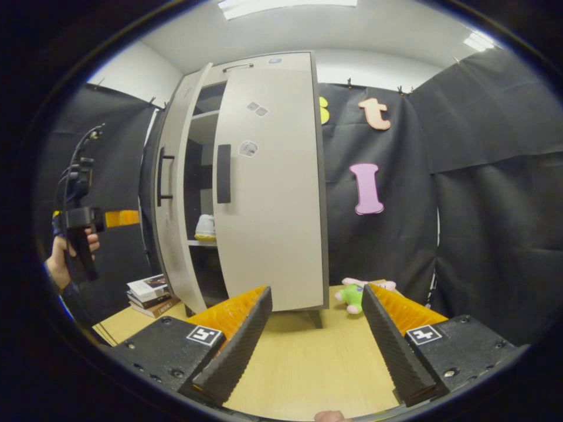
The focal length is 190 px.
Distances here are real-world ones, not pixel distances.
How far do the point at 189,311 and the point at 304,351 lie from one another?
0.416 m

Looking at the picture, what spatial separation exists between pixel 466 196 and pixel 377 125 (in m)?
0.702

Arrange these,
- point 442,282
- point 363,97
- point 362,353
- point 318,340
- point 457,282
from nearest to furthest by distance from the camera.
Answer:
point 362,353 < point 318,340 < point 457,282 < point 442,282 < point 363,97

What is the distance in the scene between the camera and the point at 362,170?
92.4 centimetres

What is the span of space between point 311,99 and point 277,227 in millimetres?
415

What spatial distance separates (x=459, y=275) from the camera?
1.954 feet

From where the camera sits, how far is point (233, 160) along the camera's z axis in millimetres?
443

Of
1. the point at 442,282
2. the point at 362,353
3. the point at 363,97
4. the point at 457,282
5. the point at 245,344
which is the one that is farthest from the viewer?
the point at 363,97

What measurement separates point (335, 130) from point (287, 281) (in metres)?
0.970

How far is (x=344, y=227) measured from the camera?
3.091 feet

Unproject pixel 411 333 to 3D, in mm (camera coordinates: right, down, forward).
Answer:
(58, 66, 53)

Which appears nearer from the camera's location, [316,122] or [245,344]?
[245,344]

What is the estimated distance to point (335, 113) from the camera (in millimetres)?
991

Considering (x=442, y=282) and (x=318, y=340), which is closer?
(x=318, y=340)

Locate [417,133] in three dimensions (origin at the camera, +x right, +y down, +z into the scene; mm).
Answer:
(834, -584, 866)

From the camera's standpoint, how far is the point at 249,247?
1.469 ft

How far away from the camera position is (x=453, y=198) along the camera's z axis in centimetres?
67.3

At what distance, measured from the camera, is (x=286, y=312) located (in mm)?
582

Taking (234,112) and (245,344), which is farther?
(234,112)

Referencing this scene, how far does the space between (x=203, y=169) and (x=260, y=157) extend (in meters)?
0.451

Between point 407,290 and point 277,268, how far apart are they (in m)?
0.973

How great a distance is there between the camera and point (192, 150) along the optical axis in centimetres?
70.3

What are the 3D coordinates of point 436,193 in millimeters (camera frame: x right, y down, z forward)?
(884, -128, 807)
